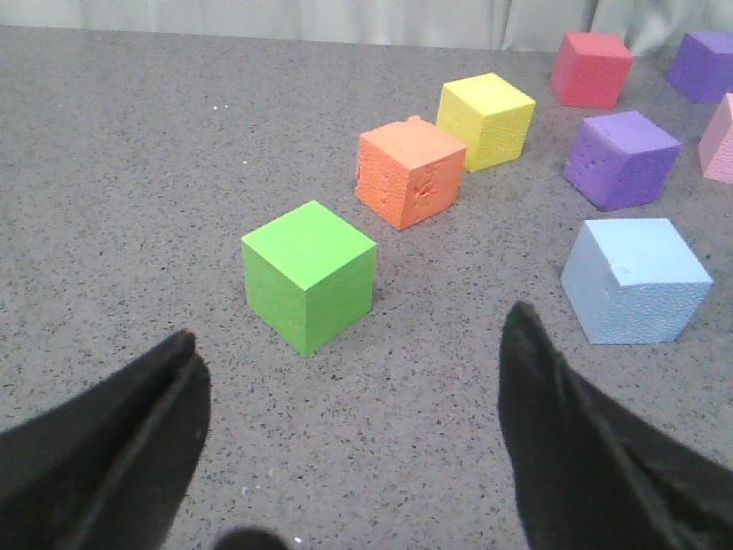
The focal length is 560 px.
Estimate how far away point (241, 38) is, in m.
0.712
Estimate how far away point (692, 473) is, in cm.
6.9
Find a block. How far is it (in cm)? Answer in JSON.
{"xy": [309, 262], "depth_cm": 33.1}
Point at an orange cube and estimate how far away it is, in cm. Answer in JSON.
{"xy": [410, 160], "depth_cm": 42.1}
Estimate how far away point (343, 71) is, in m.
0.661
